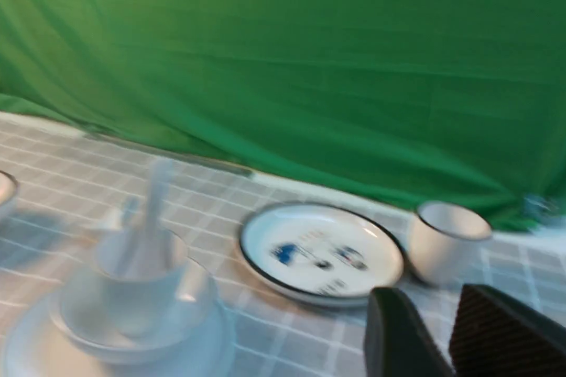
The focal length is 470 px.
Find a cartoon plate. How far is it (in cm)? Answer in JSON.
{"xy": [323, 253], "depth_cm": 54.5}
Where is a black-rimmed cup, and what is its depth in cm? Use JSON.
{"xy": [446, 241], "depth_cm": 48.3}
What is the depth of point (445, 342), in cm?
44.5
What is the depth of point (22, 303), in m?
0.436
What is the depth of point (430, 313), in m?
0.481
